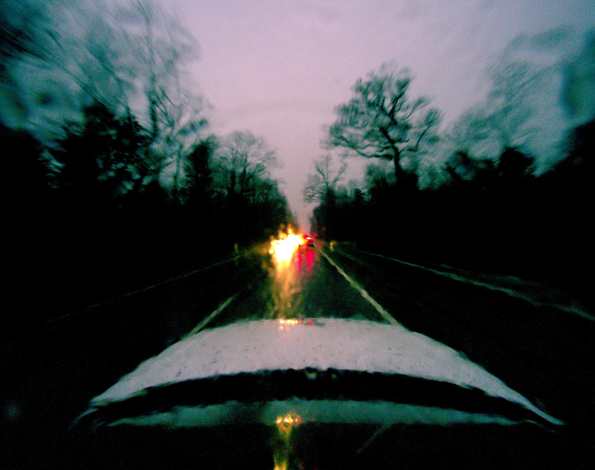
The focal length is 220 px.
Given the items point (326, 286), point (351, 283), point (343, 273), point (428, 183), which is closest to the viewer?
point (326, 286)

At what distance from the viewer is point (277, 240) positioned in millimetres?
39682

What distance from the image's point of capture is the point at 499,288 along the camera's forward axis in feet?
21.1

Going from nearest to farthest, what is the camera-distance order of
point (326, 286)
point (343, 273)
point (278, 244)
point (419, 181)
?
point (326, 286) → point (343, 273) → point (419, 181) → point (278, 244)

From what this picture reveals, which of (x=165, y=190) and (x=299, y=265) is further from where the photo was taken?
(x=165, y=190)

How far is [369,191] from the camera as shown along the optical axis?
119 feet

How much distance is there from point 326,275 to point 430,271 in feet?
15.4

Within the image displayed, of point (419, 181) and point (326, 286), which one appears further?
point (419, 181)

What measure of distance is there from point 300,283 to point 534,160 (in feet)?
46.6

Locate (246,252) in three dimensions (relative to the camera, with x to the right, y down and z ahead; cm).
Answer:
(-569, 188, 2301)

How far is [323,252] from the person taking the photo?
732 inches

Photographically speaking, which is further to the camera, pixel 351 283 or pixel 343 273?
pixel 343 273

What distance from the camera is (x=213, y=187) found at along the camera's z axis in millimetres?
31016

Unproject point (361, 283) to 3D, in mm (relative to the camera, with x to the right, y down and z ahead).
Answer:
(1795, 1490, 6714)

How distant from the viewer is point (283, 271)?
916cm

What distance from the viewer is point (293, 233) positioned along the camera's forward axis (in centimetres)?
2315

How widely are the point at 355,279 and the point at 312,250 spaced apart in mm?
15832

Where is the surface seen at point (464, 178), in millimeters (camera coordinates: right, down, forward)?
(17893, -5969, 24400)

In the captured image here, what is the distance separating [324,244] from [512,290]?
14002mm

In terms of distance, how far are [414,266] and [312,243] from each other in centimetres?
1328

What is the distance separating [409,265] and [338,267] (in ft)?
12.0

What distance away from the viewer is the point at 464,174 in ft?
79.4

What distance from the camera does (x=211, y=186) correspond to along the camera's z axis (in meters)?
30.8
